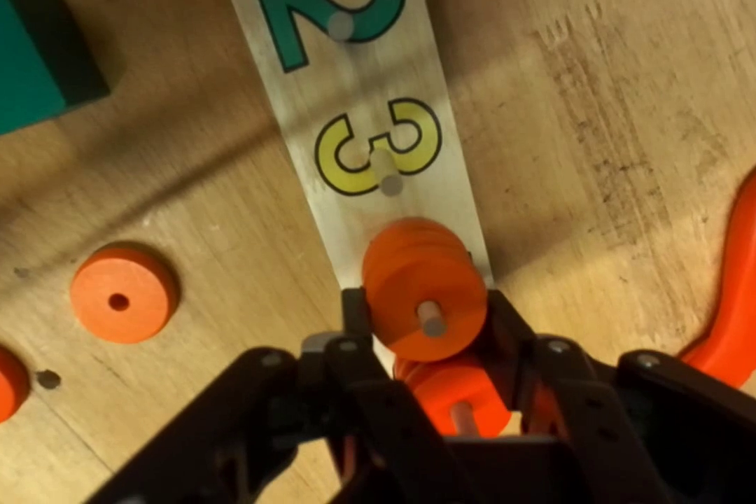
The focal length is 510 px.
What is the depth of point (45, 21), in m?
0.141
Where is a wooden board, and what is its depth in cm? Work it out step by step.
Position in the image: (355, 89)
Opposite edges: (292, 158), (453, 118)
Size in the image = √((453 − 292)² + (158 − 118)²) = 166 px
Real size ≈ 5.5 cm
Distance from the camera = focal length × real size / size in the image = 510 × 5.5 / 166 = 16.9 cm
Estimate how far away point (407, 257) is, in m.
0.154
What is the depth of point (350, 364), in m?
0.118
